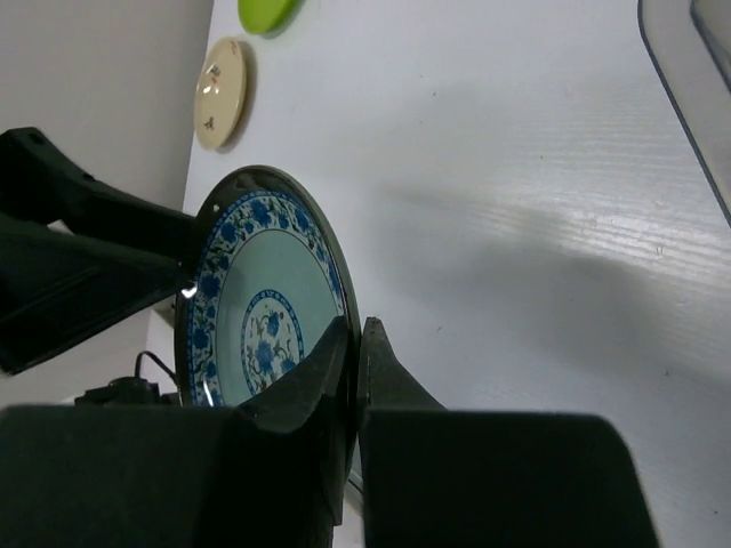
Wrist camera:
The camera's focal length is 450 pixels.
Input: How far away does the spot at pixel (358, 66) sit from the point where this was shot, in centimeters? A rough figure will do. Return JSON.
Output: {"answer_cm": 41}
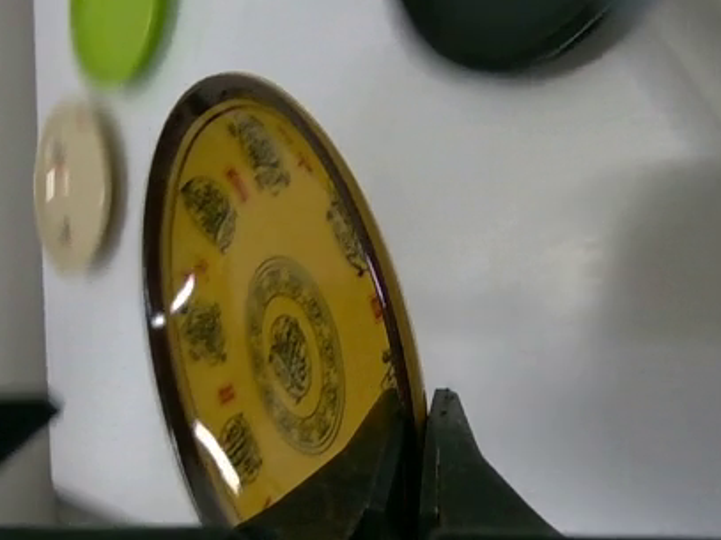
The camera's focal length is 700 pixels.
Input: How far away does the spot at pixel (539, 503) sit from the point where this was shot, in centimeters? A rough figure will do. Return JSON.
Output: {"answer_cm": 31}
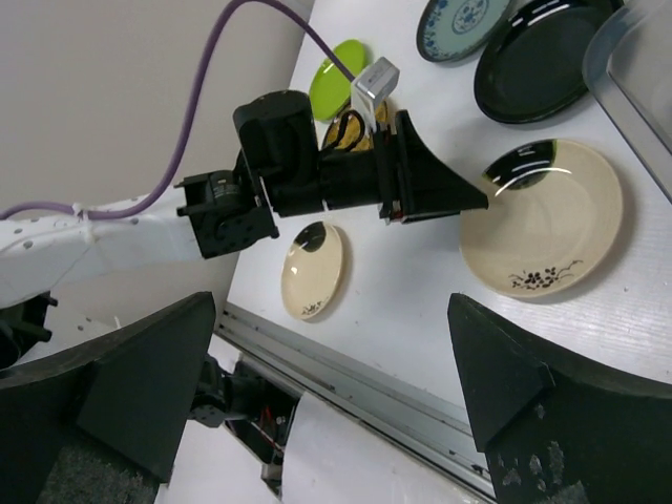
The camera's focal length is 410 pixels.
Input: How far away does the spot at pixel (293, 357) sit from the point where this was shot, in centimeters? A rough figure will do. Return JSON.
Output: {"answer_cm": 63}
